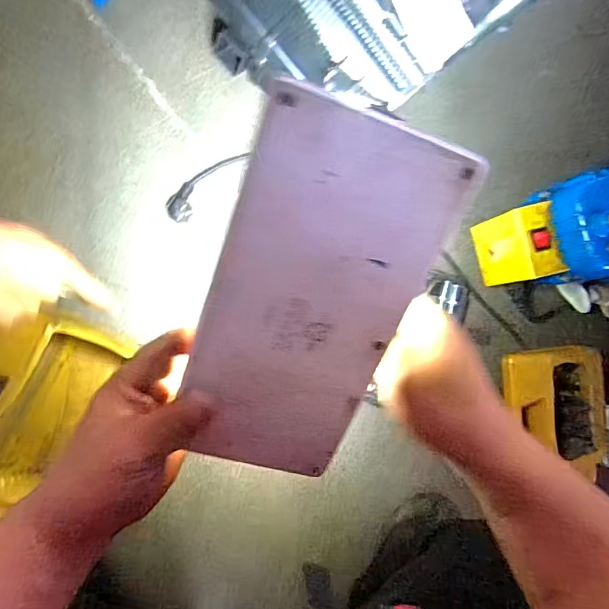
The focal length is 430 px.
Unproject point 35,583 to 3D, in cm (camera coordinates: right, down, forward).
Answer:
(-15.0, 15.6, 24.0)

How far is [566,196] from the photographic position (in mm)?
610

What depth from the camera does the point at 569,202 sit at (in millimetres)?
606

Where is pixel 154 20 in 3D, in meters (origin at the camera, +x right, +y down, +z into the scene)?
(-0.240, -0.455, 0.687)

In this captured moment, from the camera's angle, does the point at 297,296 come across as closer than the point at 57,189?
Yes

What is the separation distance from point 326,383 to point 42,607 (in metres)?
0.20

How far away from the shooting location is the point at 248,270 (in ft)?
0.68

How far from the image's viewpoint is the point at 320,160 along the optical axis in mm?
186

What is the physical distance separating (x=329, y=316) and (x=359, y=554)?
0.60 m

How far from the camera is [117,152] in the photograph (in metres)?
0.67

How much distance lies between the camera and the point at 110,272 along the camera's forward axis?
66.9 centimetres

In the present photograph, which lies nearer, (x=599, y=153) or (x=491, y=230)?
(x=491, y=230)

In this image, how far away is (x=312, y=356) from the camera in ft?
0.76

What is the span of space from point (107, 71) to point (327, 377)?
0.67m

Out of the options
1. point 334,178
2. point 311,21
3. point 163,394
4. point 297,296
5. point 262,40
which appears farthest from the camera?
point 262,40

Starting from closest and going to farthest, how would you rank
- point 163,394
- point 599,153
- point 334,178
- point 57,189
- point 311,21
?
1. point 334,178
2. point 163,394
3. point 311,21
4. point 57,189
5. point 599,153

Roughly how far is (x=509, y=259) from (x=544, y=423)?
0.900ft

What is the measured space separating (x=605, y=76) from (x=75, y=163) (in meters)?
0.99

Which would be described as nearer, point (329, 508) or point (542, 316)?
point (329, 508)

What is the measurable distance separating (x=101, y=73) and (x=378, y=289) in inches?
26.41

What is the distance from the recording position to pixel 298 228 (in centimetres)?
20.0

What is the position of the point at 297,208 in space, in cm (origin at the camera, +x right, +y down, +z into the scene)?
(-0.3, -4.4, 19.6)

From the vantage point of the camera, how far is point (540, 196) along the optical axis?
2.113 feet
